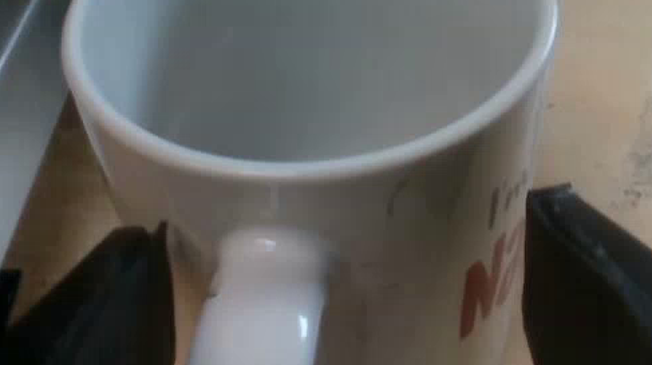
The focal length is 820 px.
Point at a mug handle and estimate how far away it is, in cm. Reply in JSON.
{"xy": [257, 330], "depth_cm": 10.7}
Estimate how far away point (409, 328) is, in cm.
14.2
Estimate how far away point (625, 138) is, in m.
0.240
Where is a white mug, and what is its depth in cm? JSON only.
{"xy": [305, 62], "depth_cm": 19.4}
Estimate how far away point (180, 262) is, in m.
0.135
